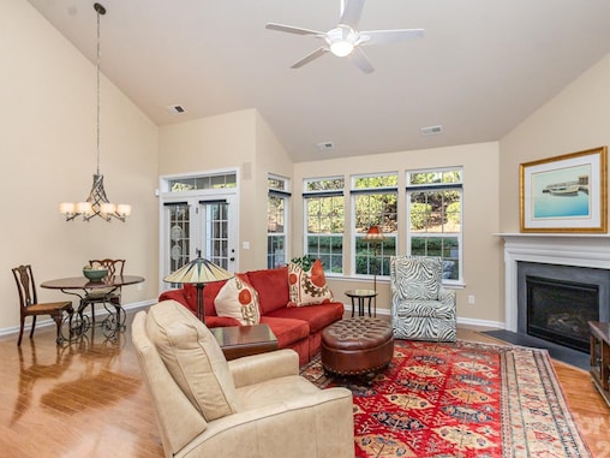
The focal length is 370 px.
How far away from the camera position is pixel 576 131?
429 centimetres

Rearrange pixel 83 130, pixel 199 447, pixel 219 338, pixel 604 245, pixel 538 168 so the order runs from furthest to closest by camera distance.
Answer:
pixel 83 130
pixel 538 168
pixel 604 245
pixel 219 338
pixel 199 447

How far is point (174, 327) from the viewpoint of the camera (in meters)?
1.51

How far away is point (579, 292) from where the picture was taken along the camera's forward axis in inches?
170

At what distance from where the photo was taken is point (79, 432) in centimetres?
248

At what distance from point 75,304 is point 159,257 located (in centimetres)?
158

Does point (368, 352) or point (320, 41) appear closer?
point (368, 352)

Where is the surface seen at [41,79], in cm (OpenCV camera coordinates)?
(-378, -214, 528)

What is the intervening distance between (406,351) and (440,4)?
12.0 ft

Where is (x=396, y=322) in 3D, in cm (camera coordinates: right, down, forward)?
(115, 118, 467)

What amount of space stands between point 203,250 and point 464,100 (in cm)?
466

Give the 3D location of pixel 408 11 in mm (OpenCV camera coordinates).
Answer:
(1066, -2234, 3805)

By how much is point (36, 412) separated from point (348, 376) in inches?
96.2

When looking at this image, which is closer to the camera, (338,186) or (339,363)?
(339,363)

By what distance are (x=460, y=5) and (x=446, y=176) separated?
2583 mm

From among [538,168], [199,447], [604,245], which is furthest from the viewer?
[538,168]

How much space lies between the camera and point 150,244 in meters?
6.90

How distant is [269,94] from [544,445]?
16.3ft

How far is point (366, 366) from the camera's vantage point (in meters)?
3.11

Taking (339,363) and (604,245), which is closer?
(339,363)

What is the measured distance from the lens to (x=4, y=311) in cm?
492

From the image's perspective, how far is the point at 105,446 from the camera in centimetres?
232

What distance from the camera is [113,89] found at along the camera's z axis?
625cm
